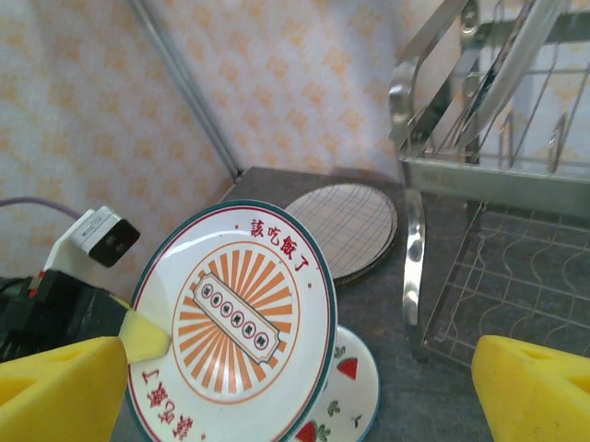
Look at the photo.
The estimated depth of pixel (503, 171) from the camera is 0.241 metres.
Pixel (381, 255) lies at roughly 0.644 metres from the camera.
Pixel (523, 52) sits 0.235 metres from the camera.
Pixel (503, 171) and pixel (568, 191) are 0.038 metres apart.
The distance between the lens and pixel (537, 50) is 0.244 metres.
As for pixel (473, 267) and pixel (568, 191), the farther away is pixel (473, 267).
